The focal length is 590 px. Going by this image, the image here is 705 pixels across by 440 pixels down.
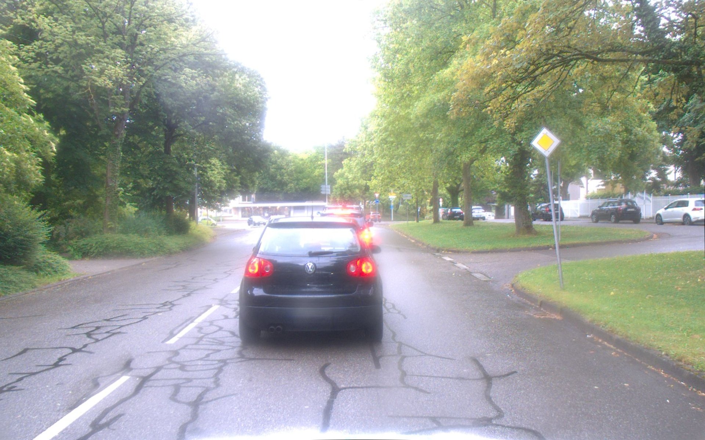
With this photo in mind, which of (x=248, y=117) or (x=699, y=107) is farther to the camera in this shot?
(x=248, y=117)

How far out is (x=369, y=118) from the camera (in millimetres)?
42286

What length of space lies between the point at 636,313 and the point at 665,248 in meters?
11.1

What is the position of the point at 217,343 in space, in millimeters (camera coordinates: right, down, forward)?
(-1698, 1469, 7172)

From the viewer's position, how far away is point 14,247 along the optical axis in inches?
542

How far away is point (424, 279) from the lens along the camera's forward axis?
14.0m

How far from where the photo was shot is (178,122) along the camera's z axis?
102 feet

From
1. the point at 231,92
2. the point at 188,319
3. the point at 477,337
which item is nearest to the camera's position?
the point at 477,337

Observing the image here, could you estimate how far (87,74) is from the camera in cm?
1952

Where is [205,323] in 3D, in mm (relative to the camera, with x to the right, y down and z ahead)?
(-2190, 1468, 8493)

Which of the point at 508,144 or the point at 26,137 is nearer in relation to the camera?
the point at 26,137

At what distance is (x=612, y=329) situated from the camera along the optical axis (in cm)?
757

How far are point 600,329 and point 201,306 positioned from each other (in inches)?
246

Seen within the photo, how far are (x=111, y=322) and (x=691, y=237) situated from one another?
68.2ft

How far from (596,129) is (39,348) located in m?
19.6

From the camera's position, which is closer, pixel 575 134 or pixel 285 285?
pixel 285 285

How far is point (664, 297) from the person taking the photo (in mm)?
9633

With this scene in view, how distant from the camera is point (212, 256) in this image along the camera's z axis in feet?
75.4

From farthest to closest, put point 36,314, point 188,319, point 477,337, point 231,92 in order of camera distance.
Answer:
point 231,92
point 36,314
point 188,319
point 477,337

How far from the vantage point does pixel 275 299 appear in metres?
6.52

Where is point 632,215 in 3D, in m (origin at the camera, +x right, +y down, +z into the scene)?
(18.16, -0.10, 39.31)

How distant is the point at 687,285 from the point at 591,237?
1260cm

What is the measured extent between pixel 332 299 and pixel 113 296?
281 inches
